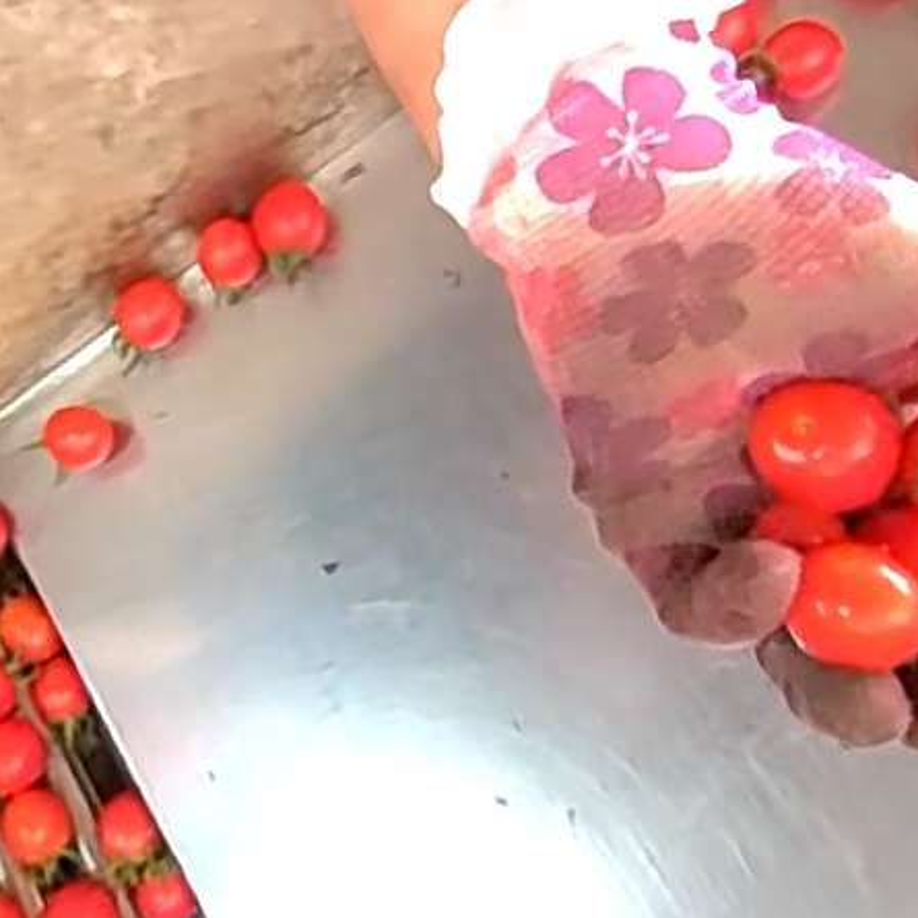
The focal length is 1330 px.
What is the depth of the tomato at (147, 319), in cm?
55.6
